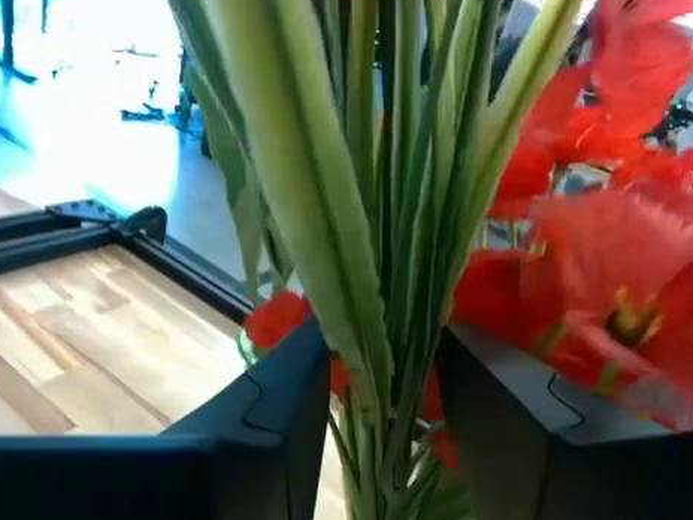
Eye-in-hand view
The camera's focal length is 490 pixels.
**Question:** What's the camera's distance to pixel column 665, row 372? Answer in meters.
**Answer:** Estimated at 0.09 meters.

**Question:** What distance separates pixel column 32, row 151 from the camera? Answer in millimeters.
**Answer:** Close to 2650 millimeters.

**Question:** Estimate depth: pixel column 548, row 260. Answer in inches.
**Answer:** I'd estimate 4 inches.

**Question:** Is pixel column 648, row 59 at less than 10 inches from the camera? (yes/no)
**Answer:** Yes.

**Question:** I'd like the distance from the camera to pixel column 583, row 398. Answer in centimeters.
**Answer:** Somewhere near 7 centimeters.

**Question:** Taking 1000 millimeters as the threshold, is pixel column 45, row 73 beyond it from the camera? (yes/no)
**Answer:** Yes.

